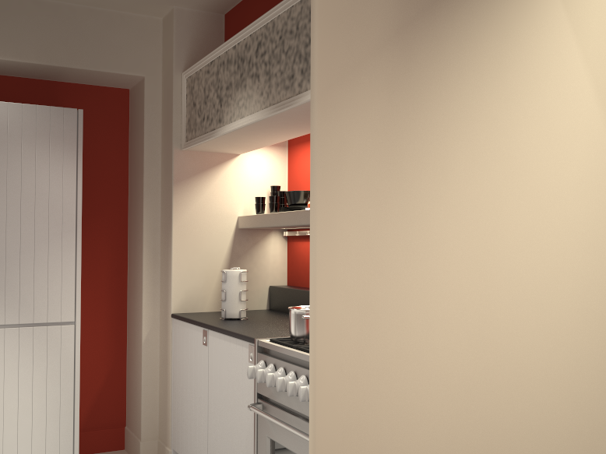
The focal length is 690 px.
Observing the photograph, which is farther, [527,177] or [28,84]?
[28,84]

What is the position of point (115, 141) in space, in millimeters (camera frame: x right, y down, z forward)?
(-1353, -619, 5003)

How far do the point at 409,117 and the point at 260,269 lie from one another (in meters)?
4.48

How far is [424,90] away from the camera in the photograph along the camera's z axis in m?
0.27

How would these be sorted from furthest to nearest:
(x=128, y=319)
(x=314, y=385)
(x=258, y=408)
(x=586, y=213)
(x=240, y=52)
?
(x=128, y=319) → (x=240, y=52) → (x=258, y=408) → (x=314, y=385) → (x=586, y=213)

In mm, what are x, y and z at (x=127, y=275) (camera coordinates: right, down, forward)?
(-1273, 350, 5017)

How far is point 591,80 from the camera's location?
0.65ft

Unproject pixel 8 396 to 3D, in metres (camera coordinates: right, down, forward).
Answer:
(-1.68, 0.97, 3.96)

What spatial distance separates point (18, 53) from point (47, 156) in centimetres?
75

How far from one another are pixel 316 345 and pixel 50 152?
13.4 feet

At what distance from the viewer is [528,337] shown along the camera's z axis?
220 millimetres

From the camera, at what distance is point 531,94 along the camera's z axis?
0.22 meters

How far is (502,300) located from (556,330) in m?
0.02

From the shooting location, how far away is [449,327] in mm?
254

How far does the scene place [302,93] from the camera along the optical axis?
9.84 ft

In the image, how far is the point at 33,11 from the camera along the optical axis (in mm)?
4358

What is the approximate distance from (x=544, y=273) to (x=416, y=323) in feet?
0.23

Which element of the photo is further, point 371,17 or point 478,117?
point 371,17

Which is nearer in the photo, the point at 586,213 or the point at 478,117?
the point at 586,213

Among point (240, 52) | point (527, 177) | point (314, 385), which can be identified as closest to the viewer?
point (527, 177)

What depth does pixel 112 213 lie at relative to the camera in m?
4.98

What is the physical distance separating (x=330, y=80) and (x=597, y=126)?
161 mm

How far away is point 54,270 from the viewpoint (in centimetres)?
409
